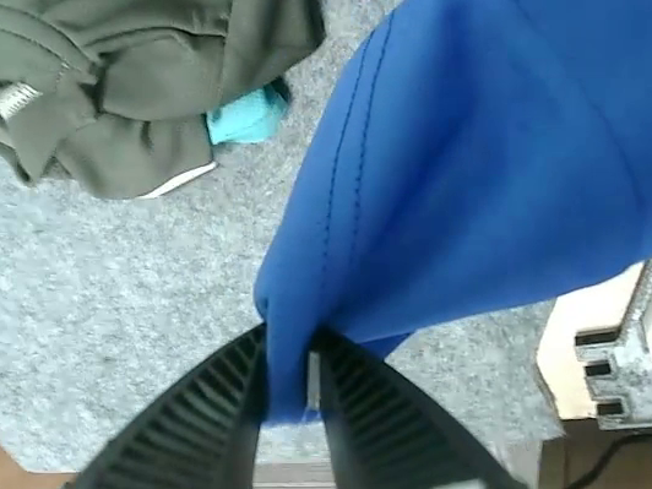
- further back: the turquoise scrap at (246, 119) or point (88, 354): point (88, 354)
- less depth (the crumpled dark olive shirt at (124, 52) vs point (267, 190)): crumpled dark olive shirt at (124, 52)
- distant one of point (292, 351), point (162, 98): point (162, 98)
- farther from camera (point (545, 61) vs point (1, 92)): point (1, 92)
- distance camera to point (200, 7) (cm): 17
